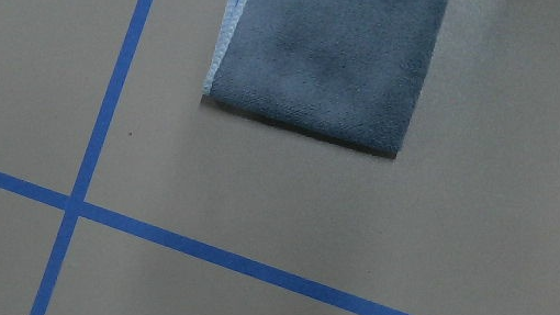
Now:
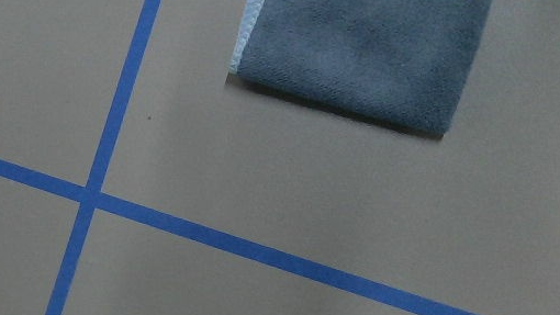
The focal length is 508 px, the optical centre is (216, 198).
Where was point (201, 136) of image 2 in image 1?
[177, 152]
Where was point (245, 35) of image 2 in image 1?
[217, 61]
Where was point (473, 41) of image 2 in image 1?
[422, 69]
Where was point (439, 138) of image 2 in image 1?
[393, 157]
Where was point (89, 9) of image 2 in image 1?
[78, 34]
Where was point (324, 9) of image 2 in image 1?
[289, 38]
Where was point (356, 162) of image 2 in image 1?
[317, 178]
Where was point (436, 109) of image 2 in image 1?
[388, 130]
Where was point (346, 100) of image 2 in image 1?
[307, 121]
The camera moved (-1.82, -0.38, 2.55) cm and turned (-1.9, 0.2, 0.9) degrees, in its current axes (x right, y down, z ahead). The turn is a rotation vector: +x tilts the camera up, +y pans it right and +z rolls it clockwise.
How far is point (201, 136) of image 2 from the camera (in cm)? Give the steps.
Match in image 1: (177, 152)
Lens distortion: small
Without the rotation = (177, 152) rotated by (1.9, -0.2, -0.9) degrees = (174, 136)
Shift in x = 174 - 201 = -27 px
Pixels from centre = 174 - 216 = -42 px
Depth = (focal length × move right - pixels from centre × move ahead) / shift = (508 × (-1.82) - (-42) × 2.55) / (-27) = (-924.56 - (-107.1)) / (-27) = -817.46 / (-27) = 30.3 cm
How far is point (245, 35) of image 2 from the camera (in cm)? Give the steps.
Match in image 1: (217, 61)
Lens distortion: small
Without the rotation = (217, 61) rotated by (1.9, -0.2, -0.9) degrees = (213, 43)
Shift in x = 213 - 245 = -32 px
Pixels from centre = 213 - 216 = -3 px
Depth = (focal length × move right - pixels from centre × move ahead) / shift = (508 × (-1.82) - (-3) × 2.55) / (-32) = (-924.56 - (-7.65)) / (-32) = -916.91 / (-32) = 28.7 cm
